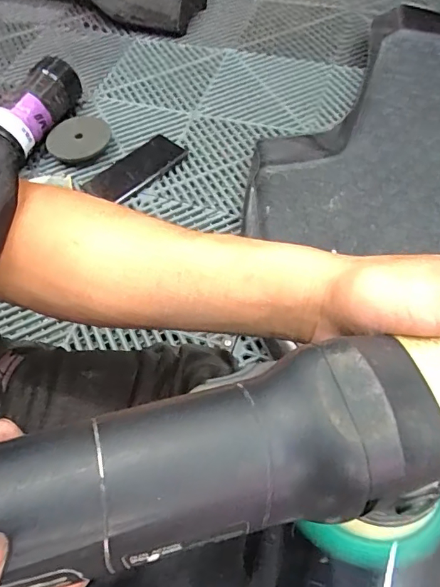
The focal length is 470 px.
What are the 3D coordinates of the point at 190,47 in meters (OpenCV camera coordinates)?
(-0.057, -0.471, 0.895)

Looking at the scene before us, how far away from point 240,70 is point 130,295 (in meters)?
0.710

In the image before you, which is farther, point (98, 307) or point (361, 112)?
point (361, 112)

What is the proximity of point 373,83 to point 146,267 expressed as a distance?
27.24 inches

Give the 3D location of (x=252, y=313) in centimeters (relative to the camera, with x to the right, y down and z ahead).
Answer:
(1.8, 1.1, 25.9)

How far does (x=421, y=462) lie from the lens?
171mm

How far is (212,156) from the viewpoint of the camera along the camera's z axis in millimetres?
738

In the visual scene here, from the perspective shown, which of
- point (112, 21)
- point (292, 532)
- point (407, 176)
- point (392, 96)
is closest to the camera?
point (292, 532)

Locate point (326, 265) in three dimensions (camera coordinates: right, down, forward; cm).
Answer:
(5.4, -1.4, 23.6)

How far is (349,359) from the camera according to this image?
0.607 ft

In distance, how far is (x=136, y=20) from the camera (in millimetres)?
944

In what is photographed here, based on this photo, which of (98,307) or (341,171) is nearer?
(98,307)

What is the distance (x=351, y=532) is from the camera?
25.8 cm

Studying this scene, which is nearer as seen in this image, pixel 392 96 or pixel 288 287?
pixel 288 287

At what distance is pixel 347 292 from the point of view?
21.6 cm

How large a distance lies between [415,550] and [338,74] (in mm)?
784

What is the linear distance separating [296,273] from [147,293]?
9.0 centimetres

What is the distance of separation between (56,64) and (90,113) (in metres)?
0.088

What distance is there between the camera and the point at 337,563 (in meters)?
0.258

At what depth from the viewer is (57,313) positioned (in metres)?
0.316

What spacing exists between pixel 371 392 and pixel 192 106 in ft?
2.409

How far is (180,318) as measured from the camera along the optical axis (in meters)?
0.280

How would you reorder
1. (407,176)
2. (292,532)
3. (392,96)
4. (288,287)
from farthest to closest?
(392,96) > (407,176) > (292,532) > (288,287)
